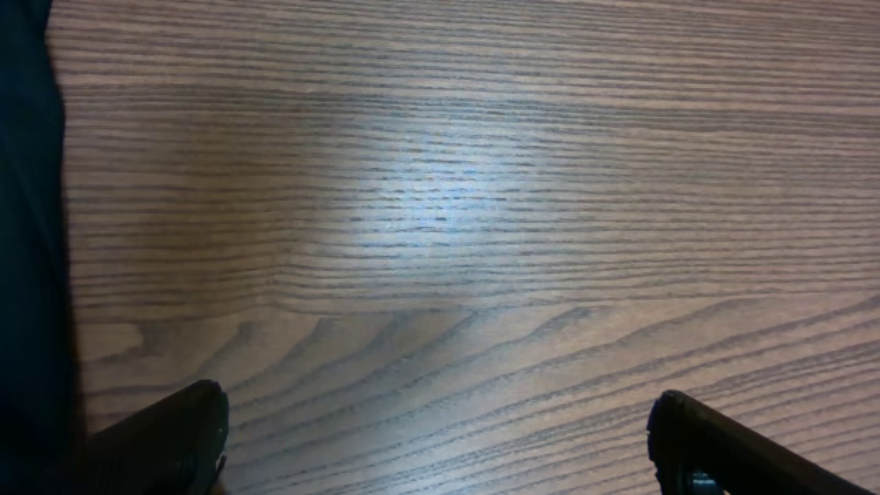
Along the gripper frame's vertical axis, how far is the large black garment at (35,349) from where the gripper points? down 2.5 centimeters
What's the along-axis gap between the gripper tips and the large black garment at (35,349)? 4.9 centimeters
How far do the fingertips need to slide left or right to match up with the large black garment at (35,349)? left 13.8 centimeters
